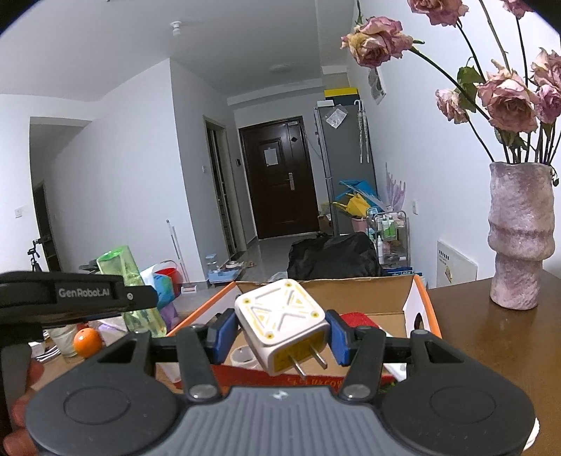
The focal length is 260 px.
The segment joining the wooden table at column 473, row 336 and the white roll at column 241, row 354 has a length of 0.33m.
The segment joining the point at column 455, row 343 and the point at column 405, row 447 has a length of 0.34m.
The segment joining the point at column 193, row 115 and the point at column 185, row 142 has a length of 0.50m.
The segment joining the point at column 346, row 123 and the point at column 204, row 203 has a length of 1.87m.
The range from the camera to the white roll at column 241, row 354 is 0.34m.
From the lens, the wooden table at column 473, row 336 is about 0.28m away.
